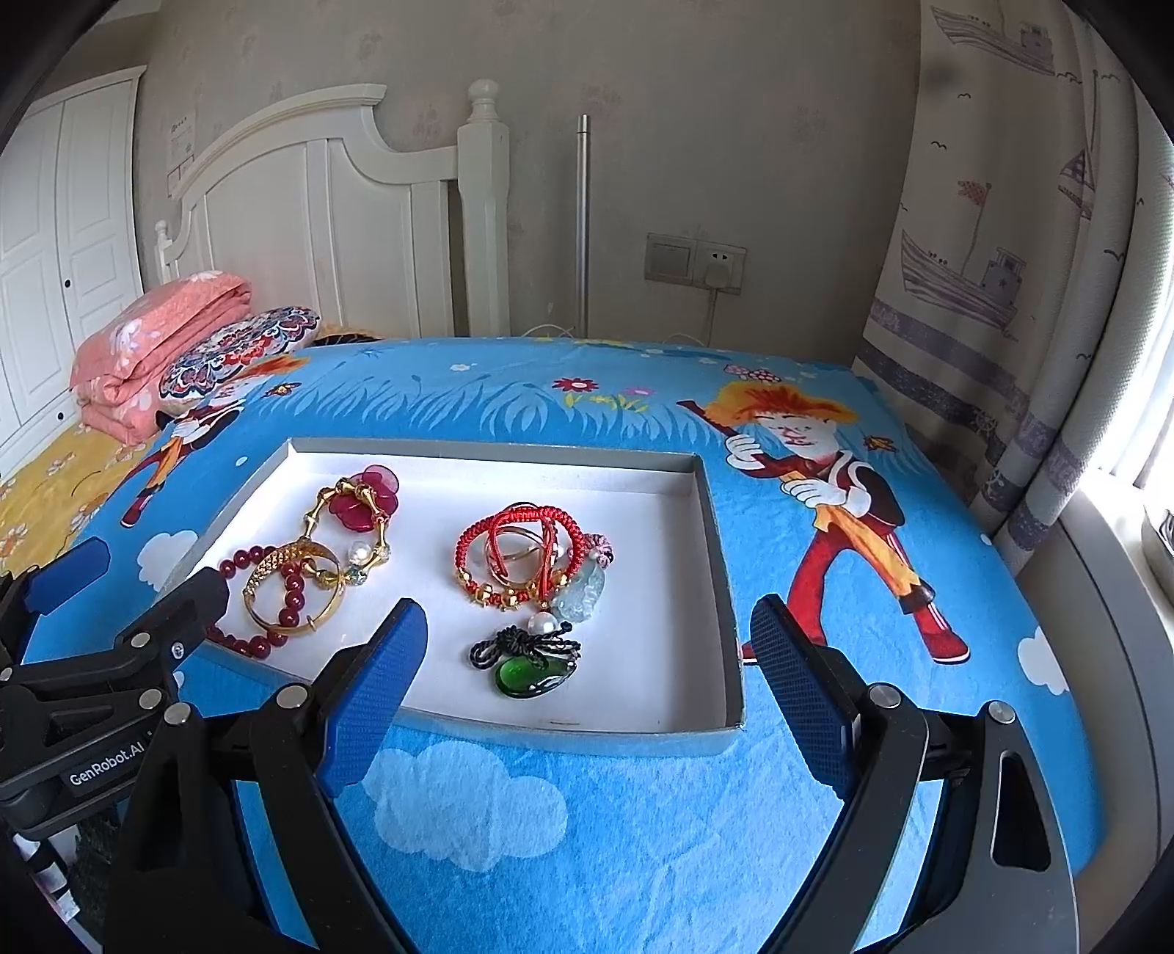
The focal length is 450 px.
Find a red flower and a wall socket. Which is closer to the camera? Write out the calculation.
Red flower: at (569, 385), depth ≈ 41.2 cm
Wall socket: at (674, 260), depth ≈ 71.6 cm
Depths: 41.2 < 71.6
Closer: red flower
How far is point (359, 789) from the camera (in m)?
0.134
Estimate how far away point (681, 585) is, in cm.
22.4
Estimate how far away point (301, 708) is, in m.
0.063
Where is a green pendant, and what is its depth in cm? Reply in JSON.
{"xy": [519, 677], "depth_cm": 17.4}
